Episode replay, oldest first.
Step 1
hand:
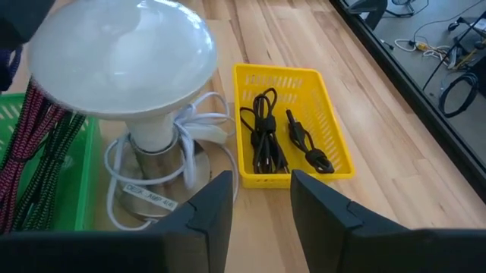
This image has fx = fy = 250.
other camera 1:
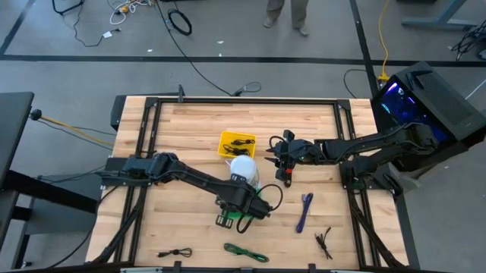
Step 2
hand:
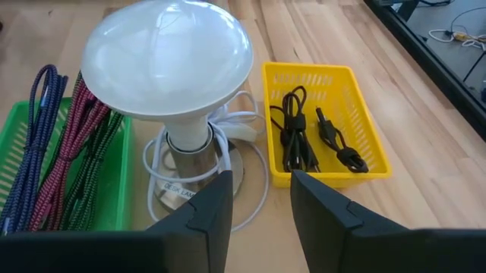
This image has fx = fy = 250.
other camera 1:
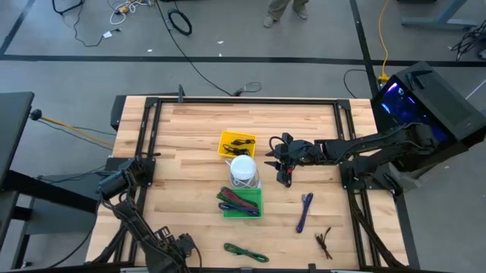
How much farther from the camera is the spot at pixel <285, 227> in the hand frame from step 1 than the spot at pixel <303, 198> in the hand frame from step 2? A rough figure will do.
0.16 metres

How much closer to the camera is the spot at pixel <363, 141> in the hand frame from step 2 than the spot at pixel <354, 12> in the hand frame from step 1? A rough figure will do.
0.24 metres

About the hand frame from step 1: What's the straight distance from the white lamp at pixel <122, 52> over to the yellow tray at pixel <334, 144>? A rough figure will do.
roughly 0.22 metres

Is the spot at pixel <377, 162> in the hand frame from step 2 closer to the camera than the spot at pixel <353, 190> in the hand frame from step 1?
yes

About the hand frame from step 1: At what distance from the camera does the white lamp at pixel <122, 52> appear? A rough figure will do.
roughly 0.12 metres

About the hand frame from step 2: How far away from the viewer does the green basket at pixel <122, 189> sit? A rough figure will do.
roughly 0.20 metres

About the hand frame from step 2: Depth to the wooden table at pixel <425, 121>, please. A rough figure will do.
roughly 0.34 metres

